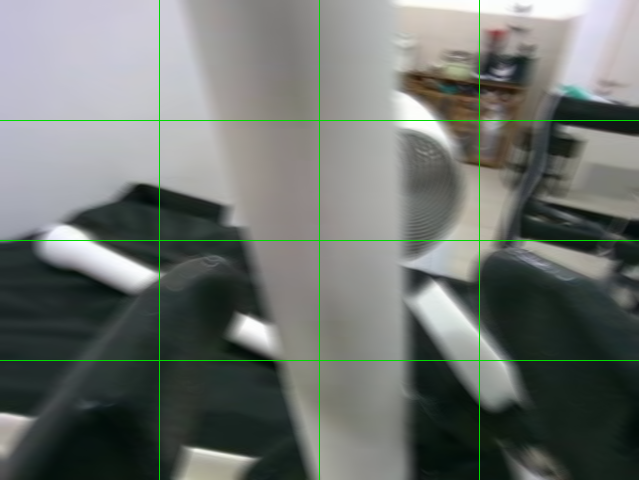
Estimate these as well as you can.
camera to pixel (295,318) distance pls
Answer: ~8.9 cm
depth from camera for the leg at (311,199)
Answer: ~7.4 cm
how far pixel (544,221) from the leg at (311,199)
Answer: ~103.8 cm
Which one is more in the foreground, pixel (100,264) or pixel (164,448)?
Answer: pixel (164,448)
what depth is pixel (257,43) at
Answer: ~6.3 cm
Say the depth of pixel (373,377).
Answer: ~9.7 cm
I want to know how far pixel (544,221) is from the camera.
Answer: ~96.6 cm
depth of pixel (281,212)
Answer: ~7.7 cm
